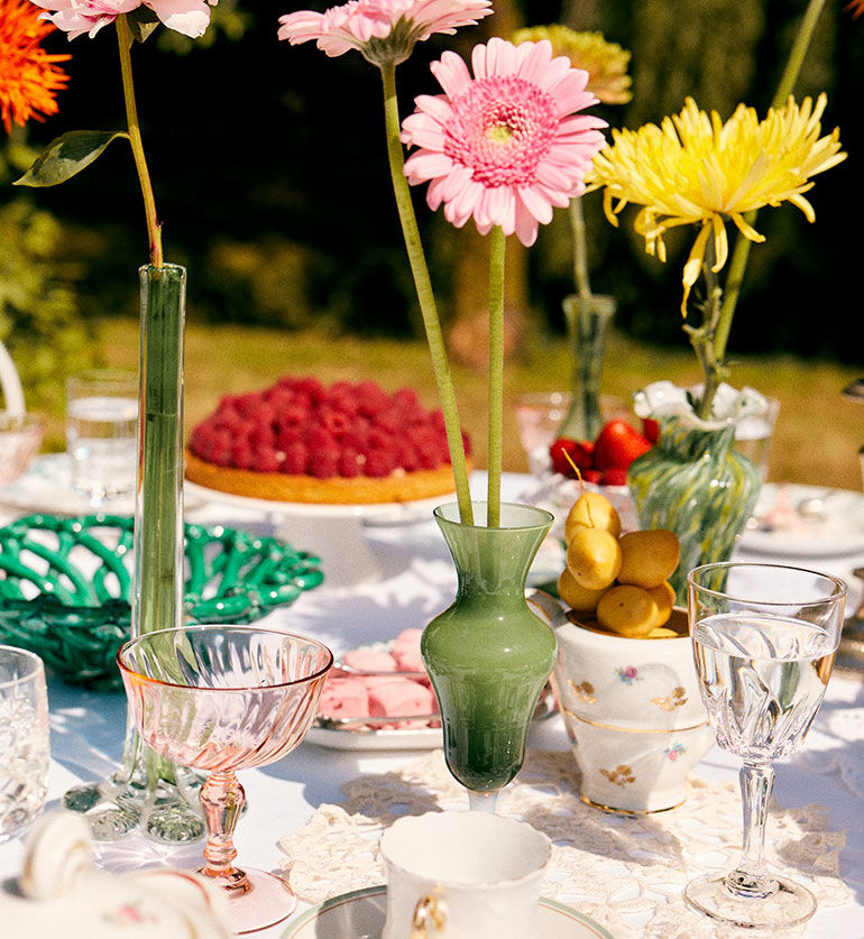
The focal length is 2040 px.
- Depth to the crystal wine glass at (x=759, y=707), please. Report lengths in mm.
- It's about 1021 mm away.
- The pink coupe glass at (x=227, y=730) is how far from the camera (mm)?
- Its depth is about 972 mm.
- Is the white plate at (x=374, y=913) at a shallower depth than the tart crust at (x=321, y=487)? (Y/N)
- Y
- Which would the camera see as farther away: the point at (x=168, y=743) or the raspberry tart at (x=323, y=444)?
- The raspberry tart at (x=323, y=444) is the more distant one.
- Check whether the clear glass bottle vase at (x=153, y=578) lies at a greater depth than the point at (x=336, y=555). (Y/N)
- N
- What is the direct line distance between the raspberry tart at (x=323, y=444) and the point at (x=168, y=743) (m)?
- About 0.629 m apart.
